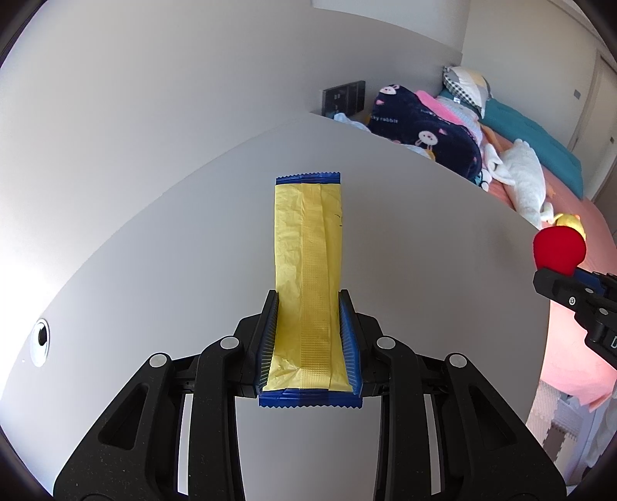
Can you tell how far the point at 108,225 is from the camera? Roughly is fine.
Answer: Roughly 0.22 m.
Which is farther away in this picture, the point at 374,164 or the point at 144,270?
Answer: The point at 374,164.
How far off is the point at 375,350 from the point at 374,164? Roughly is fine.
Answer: Roughly 0.28 m.
